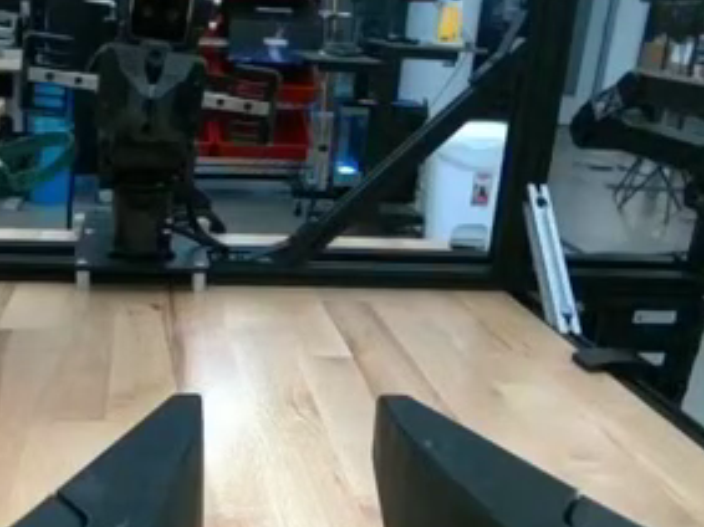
viewer distance to pixel (8, 18): 428.0 cm
depth of pixel (374, 341): 66.2 cm
d(pixel (259, 468), pixel (374, 341)): 22.3 cm
Euclidean distance pixel (23, 282) to pixel (120, 403): 26.1 cm
farther one between pixel (23, 282) and pixel (259, 468): Pixel (23, 282)
viewer distance to pixel (120, 403): 50.8 cm
pixel (608, 113) distance from viewpoint: 106.4 cm
